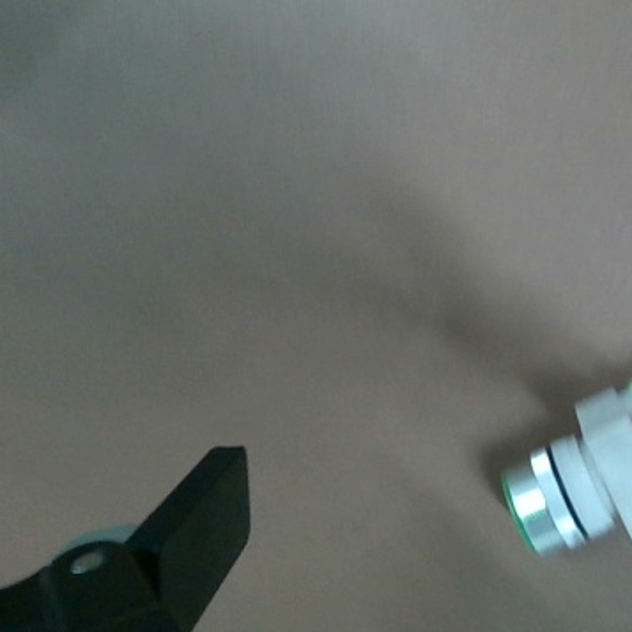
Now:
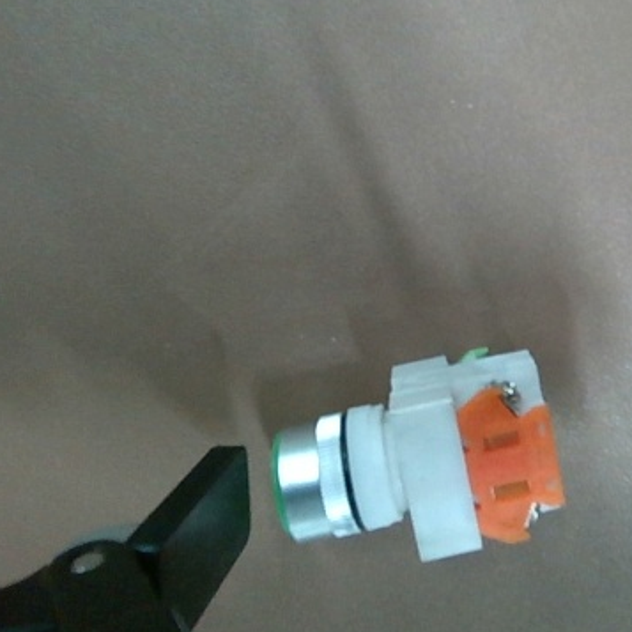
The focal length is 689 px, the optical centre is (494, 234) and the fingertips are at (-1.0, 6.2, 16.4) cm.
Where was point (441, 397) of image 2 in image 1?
[620, 418]
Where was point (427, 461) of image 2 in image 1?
[623, 471]
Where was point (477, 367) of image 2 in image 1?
out of view
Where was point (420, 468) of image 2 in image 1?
[619, 478]
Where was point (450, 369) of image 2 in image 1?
[620, 395]
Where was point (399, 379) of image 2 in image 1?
[582, 412]
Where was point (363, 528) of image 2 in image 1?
[588, 537]
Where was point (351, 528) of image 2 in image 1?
[579, 539]
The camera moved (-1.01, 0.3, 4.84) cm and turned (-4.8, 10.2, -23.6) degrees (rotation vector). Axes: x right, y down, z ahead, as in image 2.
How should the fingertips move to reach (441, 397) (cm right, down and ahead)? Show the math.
Match in image 1: (620, 418)
Lens distortion: small
Corrected for the turn = (620, 418) rotated by (4.8, -10.2, 23.6) degrees = (428, 367)
Shift in y = 367 - 397 = -30 px
Pixels from centre = 367 - 234 = 133 px
Depth = (focal length * move down - pixels from centre * move ahead) / shift = (689 * 0.3 - 133 * 4.84) / (-30) = (206.7 - 643.72) / (-30) = -437.02 / (-30) = 14.6 cm
Right of the camera = (x - centre x) * depth / focal length = (441 - 494) * 14.6 / 689 = -1.1 cm
Down from the camera = (y - centre y) * depth / focal length = (397 - 234) * 14.6 / 689 = 3.5 cm
Offset = (right, down, depth) - fingertips = (-1.1, 3.5, 14.6) - (-1.0, 6.2, 16.4) = (-0.1, -2.7, -1.8) cm
Would closing now pinch that exact spot? no
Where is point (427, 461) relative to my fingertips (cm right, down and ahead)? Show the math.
Match in image 1: (623, 471)
Lens distortion: small
Corrected for the turn = (623, 471) rotated by (4.8, -10.2, 23.6) degrees = (410, 414)
Shift in y = 414 - 461 = -47 px
Pixels from centre = 414 - 234 = 180 px
Depth = (focal length * move down - pixels from centre * move ahead) / shift = (689 * 0.3 - 180 * 4.84) / (-47) = (206.7 - 871.2) / (-47) = -664.5 / (-47) = 14.1 cm
Right of the camera = (x - centre x) * depth / focal length = (427 - 494) * 14.1 / 689 = -1.4 cm
Down from the camera = (y - centre y) * depth / focal length = (461 - 234) * 14.1 / 689 = 4.6 cm
Offset = (right, down, depth) - fingertips = (-1.4, 4.6, 14.1) - (-1.0, 6.2, 16.4) = (-0.4, -1.6, -2.3) cm
Would closing now pinch that exact spot? maybe
